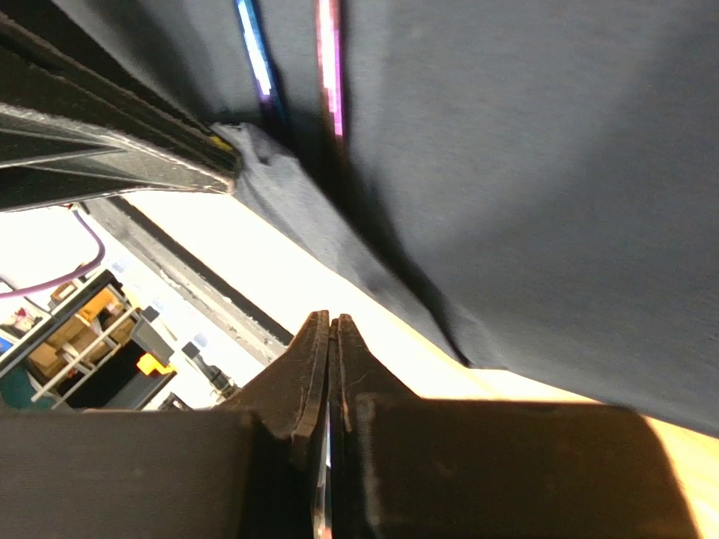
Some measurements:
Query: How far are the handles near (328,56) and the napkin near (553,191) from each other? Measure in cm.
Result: Best guess: 4.9 cm.
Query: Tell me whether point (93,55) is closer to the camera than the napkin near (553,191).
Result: No.
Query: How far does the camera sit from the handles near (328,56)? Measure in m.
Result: Somewhere near 0.092 m.
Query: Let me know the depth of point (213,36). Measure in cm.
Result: It's 11.5 cm away.
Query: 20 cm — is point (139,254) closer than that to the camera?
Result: No.
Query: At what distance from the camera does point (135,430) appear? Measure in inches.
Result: Estimated at 1.3 in.
